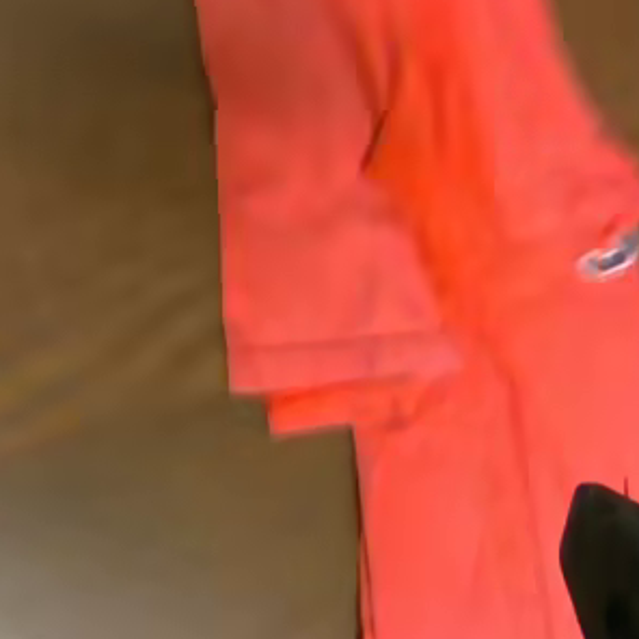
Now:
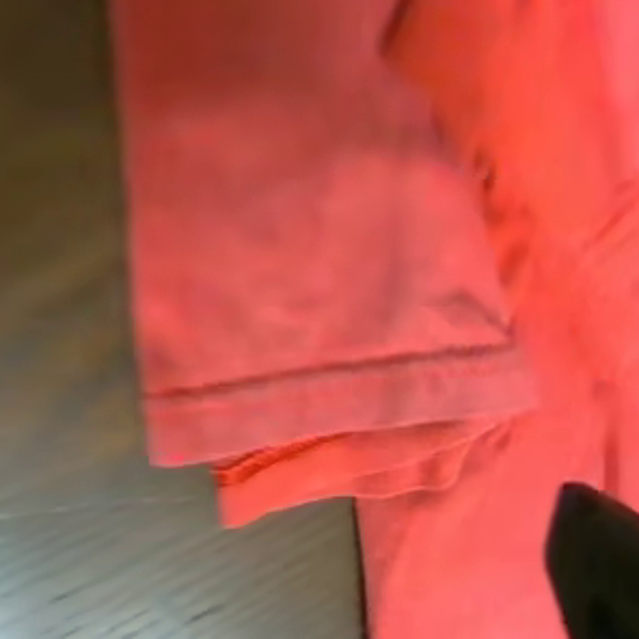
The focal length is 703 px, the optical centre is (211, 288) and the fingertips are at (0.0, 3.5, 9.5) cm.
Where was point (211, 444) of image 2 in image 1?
[267, 379]
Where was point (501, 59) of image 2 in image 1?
[429, 174]
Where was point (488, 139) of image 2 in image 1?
[422, 217]
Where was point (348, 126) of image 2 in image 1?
[343, 208]
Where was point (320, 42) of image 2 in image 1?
[327, 164]
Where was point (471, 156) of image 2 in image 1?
[414, 227]
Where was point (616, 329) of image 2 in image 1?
[510, 335]
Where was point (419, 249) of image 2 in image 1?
[385, 276]
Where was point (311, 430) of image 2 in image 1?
[325, 376]
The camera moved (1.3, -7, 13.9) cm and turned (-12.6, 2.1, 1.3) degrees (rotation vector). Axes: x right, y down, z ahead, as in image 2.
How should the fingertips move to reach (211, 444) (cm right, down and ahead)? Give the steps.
Match in image 1: (267, 379)
Lens distortion: small
Corrected for the turn = (267, 379) rotated by (12.6, -2.1, -1.3) degrees = (241, 223)
Shift in y = 223 − 444 = -221 px
Pixels from centre = 223 − 288 = -65 px
Depth = (focal length × move down − pixels from centre × move ahead) ÷ shift = (703 × (-7) − (-65) × 13.9) ÷ (-221) = (-4921 − (-903.5)) ÷ (-221) = -4017.5 ÷ (-221) = 18.2 cm
Right of the camera = (x − centre x) × depth ÷ focal length = (211 − 211) × 18.2 ÷ 703 = 0.0 cm
Down from the camera = (y − centre y) × depth ÷ focal length = (444 − 288) × 18.2 ÷ 703 = 4.0 cm
Offset = (right, down, depth) − fingertips = (0.0, 4.0, 18.2) − (0.0, 3.5, 9.5) = (0.0, 0.5, 8.7) cm
Between the fingers? no
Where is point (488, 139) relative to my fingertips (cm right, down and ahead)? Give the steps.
Match in image 1: (422, 217)
Lens distortion: small
Corrected for the turn = (422, 217) rotated by (12.6, -2.1, -1.3) degrees = (400, 51)
Shift in x = 400 − 488 = -88 px
Pixels from centre = 400 − 211 = 189 px
Depth = (focal length × move right − pixels from centre × move ahead) ÷ shift = (703 × 1.3 − 189 × 13.9) ÷ (-88) = (913.9 − 2627.1) ÷ (-88) = -1713.2 ÷ (-88) = 19.5 cm
Right of the camera = (x − centre x) × depth ÷ focal length = (488 − 211) × 19.5 ÷ 703 = 7.7 cm
Down from the camera = (y − centre y) × depth ÷ focal length = (139 − 288) × 19.5 ÷ 703 = -4.1 cm
Offset = (right, down, depth) − fingertips = (7.7, -4.1, 19.5) − (0.0, 3.5, 9.5) = (7.7, -7.6, 10.0) cm
Between the fingers? no
